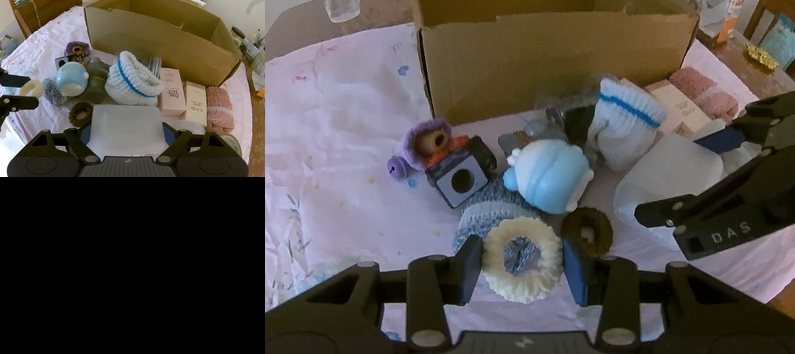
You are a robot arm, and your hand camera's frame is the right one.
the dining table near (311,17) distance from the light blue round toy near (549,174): 24.2in.
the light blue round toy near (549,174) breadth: 2.1in.
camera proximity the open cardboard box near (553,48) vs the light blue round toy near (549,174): The light blue round toy.
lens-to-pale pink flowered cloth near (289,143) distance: 10.9in.
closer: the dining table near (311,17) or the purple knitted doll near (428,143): The purple knitted doll.
